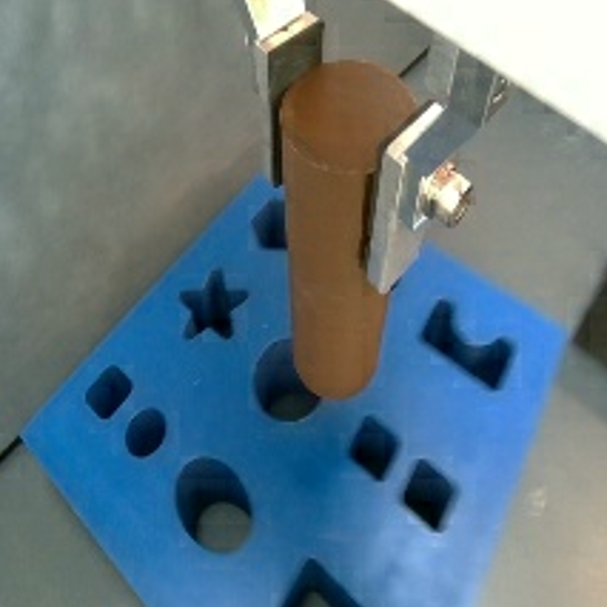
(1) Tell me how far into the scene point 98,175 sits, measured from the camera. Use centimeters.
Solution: about 32.7 centimeters
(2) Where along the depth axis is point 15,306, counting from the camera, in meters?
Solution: about 0.300 meters
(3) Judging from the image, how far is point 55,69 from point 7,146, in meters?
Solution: about 0.053 meters
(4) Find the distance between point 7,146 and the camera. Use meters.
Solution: about 0.296 meters
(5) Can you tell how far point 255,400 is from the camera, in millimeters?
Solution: about 254 millimeters
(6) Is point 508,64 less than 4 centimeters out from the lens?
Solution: no
